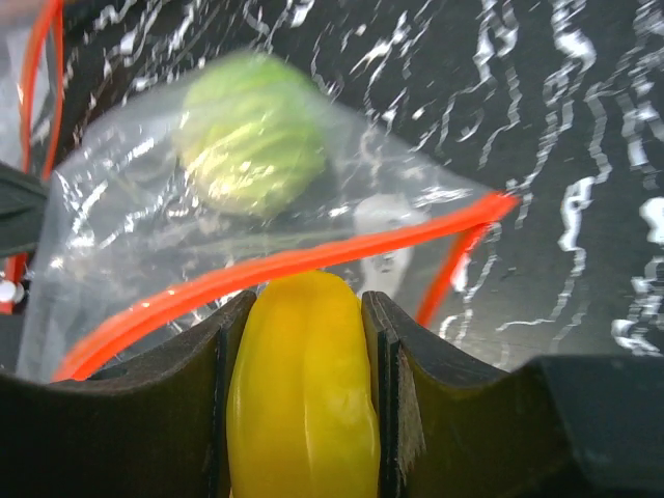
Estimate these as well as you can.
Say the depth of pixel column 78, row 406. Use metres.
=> 0.044 metres
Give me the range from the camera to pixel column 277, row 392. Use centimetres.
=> 9.9 centimetres
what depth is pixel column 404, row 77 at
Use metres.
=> 0.308 metres
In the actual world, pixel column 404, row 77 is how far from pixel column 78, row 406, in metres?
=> 0.314 metres
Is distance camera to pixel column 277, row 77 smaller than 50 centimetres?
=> yep
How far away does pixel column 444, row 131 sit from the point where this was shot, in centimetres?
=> 29.1 centimetres
